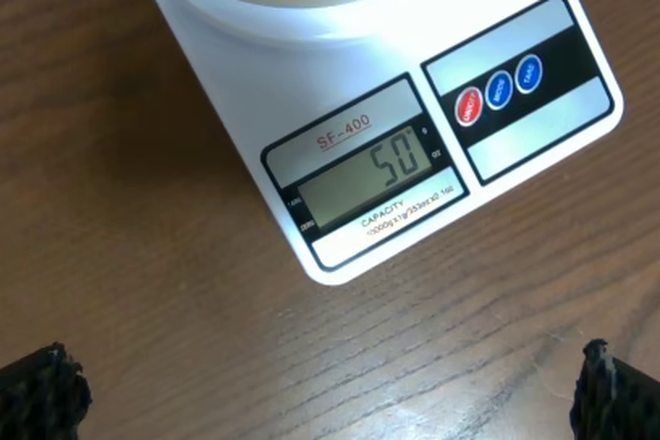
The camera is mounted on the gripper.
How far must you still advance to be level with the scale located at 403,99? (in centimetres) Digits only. 13.9
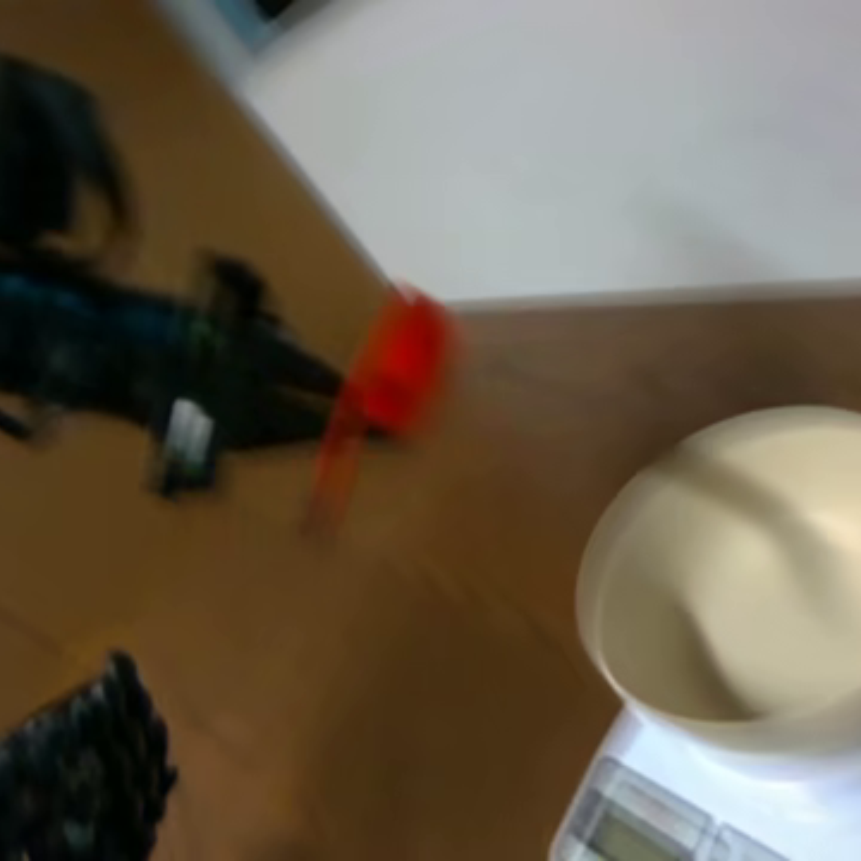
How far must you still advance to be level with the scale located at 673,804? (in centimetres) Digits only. 18.5
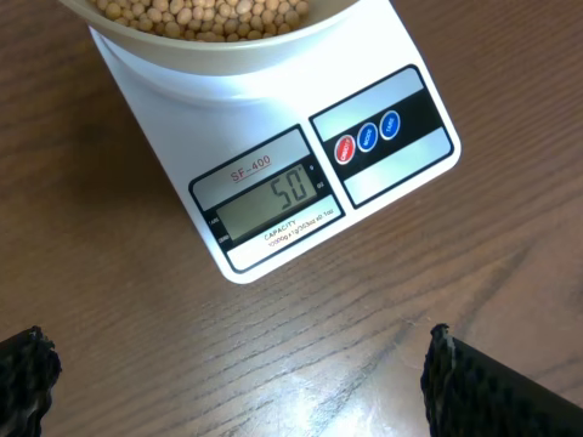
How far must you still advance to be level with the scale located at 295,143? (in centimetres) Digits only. 13.8
